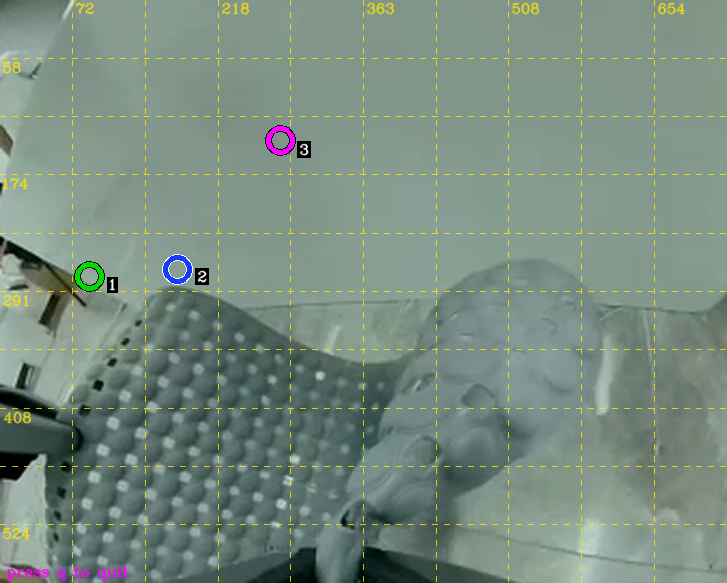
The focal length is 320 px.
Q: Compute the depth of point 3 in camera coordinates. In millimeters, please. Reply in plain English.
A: The depth is 347 mm.
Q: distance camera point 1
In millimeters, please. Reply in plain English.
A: Approximately 785 mm.
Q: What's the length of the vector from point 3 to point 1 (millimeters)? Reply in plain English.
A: Looks like 822 mm.
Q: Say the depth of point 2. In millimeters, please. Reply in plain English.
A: The camera is 659 mm from point 2.
